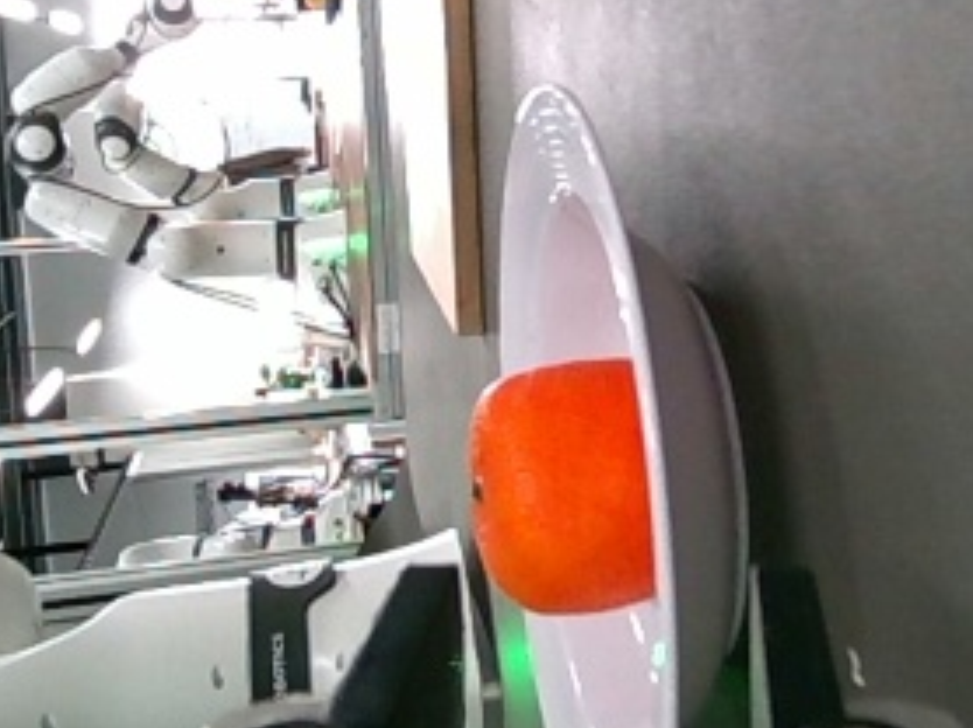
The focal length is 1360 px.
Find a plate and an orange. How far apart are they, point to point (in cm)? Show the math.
Plate: pixel (586, 652), depth ≈ 41.2 cm
Orange: pixel (561, 491), depth ≈ 32.3 cm
Gap across the image ≈ 6.9 cm
Depth gap = 41.2 − 32.3 = 8.9 cm
Total distance = √(gap across the image² + depth gap²) = √(6.9² + 8.9²) = 11.3 cm
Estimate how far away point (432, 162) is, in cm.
90.2
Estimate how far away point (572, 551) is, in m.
0.325
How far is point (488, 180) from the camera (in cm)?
74.7
